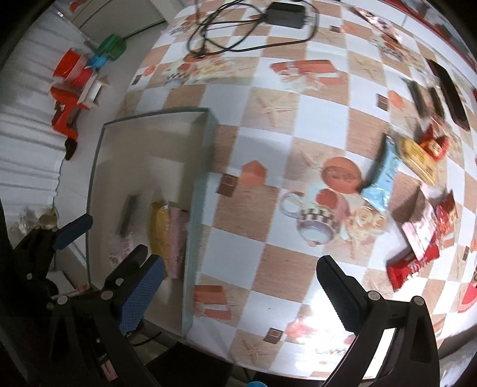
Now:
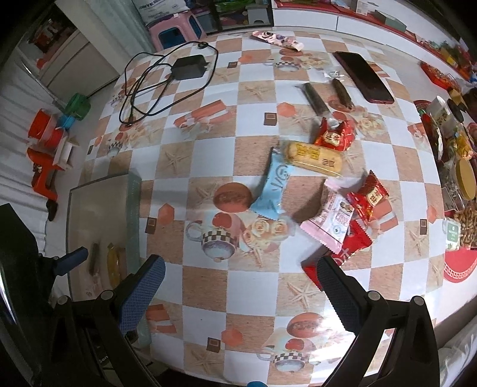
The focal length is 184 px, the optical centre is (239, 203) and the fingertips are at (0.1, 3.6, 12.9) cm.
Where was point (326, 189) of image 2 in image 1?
[422, 195]
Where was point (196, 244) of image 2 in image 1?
[290, 220]
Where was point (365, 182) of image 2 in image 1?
[446, 199]
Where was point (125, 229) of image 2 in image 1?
[188, 183]
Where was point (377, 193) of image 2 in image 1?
[455, 214]
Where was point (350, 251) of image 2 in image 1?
[427, 260]
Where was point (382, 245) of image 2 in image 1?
[440, 260]
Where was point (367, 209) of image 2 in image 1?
[445, 225]
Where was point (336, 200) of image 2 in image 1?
[429, 209]
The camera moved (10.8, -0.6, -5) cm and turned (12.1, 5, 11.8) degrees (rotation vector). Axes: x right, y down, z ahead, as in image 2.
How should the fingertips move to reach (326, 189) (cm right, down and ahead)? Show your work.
Match in image 1: (422, 195)
Lens distortion: too large to triangulate
Depth ≈ 22.2 cm
Right of the camera ≈ 11.4 cm
Down from the camera ≈ -1.8 cm
From the fingertips = (right, down, depth) - fingertips = (11.4, -1.8, 22.2) - (0.1, 3.6, 12.9) = (11.3, -5.4, 9.3) cm
Between the fingers? no
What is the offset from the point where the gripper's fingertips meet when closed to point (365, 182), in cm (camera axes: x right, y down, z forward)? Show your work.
Match in image 1: (446, 199)
Lens distortion: too large to triangulate
Depth ≈ 21.4 cm
Right of the camera ≈ 17.7 cm
Down from the camera ≈ -2.9 cm
From the fingertips = (right, down, depth) - fingertips = (17.7, -2.9, 21.4) - (0.1, 3.6, 12.9) = (17.6, -6.5, 8.5) cm
Between the fingers? no
